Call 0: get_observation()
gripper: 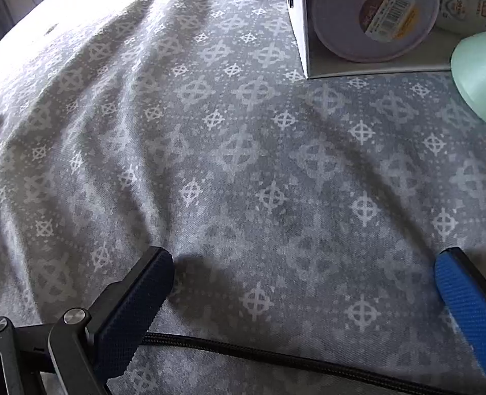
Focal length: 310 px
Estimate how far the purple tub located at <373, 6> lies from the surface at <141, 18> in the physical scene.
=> 0.190m
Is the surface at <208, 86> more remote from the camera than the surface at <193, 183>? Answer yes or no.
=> yes
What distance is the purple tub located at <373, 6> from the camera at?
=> 0.125m
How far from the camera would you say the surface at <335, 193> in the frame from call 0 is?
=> 0.118m
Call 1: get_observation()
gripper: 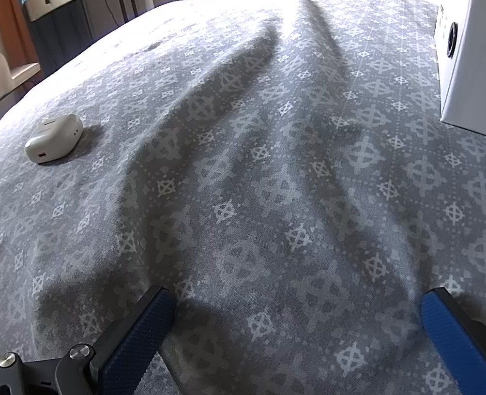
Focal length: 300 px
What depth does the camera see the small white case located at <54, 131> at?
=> 0.173m
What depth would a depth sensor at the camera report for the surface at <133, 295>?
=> 0.110m
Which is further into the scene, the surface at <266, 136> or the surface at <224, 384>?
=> the surface at <266, 136>
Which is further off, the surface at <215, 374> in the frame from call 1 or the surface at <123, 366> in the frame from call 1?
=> the surface at <215, 374> in the frame from call 1
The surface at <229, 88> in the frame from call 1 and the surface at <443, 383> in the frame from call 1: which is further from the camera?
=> the surface at <229, 88> in the frame from call 1
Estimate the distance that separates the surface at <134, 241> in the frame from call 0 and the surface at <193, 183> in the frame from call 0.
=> 0.036m
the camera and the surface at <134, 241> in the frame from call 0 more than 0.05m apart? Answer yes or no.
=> yes
